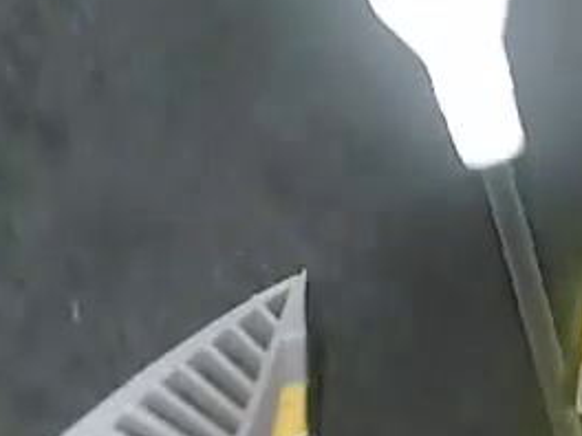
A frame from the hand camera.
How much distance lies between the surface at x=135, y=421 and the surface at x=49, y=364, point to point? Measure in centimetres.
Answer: 7
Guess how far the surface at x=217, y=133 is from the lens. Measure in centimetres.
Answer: 15
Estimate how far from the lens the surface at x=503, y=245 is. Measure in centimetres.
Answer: 14
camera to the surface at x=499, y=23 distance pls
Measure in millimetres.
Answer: 112
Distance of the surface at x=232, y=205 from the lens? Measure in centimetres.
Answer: 15
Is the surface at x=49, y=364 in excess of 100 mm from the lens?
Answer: yep
